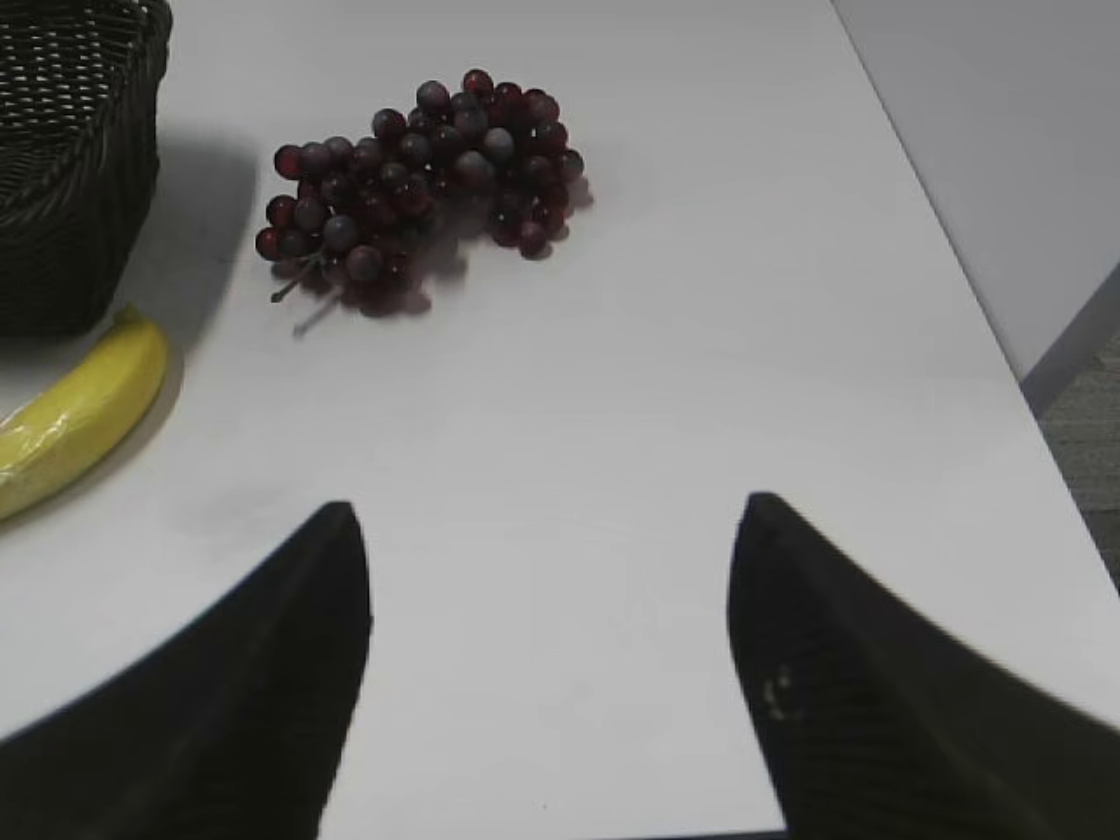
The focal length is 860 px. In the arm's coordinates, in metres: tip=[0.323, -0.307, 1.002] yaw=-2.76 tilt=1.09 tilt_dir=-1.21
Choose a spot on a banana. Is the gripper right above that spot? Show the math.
Banana: pixel (70, 422)
Spot straight below the gripper: below the image
Offset right in the image ≈ -0.188 m
Offset up in the image ≈ 0.157 m
Image right, in the arm's axes = (cos(yaw), sin(yaw)) = (cos(-2.76), sin(-2.76)) = (-0.928, -0.372)
Image up, in the arm's axes = (-sin(yaw), cos(yaw)) = (0.372, -0.928)
Move = offset right × image right + offset up × image up = -0.188 × (-0.928, -0.372) + 0.157 × (0.372, -0.928) = (0.233, -0.076) m
Target = tip + move = (0.323, -0.307) + (0.233, -0.076) = (0.556, -0.383) m
Distance to move = √(0.233² + (-0.076)²) = 0.245 m
Lined up (within 0.02 m)? 0.245 ≥ 0.02, so no
